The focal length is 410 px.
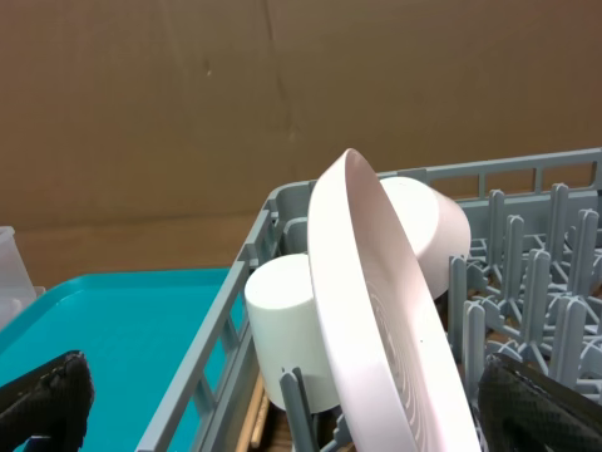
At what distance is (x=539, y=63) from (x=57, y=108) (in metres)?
0.724

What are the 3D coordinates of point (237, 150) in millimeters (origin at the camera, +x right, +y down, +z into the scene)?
(-100, -119, 637)

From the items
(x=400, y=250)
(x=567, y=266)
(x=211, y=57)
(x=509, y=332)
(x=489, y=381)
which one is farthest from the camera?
(x=211, y=57)

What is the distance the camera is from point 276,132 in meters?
0.613

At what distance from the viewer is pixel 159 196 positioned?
0.706m

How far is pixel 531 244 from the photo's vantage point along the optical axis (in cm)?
42.7

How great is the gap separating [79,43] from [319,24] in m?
0.370

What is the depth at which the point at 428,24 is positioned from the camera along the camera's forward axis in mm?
511

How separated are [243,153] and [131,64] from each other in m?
0.215

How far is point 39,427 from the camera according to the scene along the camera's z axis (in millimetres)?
75

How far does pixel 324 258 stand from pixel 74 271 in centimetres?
57.7

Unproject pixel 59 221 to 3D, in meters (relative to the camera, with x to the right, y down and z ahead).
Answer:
(-0.482, -0.009, 0.787)

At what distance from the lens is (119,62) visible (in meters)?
0.603

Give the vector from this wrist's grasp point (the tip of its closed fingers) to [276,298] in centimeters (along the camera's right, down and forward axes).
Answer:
(-1.1, 1.0, 15.3)

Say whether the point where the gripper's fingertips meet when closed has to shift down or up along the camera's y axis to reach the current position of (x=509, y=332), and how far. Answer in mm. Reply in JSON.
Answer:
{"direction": "down", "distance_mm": 48}

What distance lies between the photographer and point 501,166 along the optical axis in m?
0.411

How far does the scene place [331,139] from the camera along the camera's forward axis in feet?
1.982

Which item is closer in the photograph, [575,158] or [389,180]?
[389,180]

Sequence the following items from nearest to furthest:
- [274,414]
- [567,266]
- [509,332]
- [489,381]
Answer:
1. [489,381]
2. [274,414]
3. [509,332]
4. [567,266]

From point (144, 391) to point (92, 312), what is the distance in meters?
0.178

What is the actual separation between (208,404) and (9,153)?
741mm

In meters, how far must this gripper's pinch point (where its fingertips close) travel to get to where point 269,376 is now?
0.180

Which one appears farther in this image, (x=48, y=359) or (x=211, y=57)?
(x=211, y=57)

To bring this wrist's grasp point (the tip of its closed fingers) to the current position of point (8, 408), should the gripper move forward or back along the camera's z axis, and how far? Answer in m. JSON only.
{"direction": "back", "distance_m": 0.029}

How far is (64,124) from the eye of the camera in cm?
67.7

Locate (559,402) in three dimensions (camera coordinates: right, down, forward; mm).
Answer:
(44, 30, 71)

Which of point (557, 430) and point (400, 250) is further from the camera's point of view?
point (400, 250)
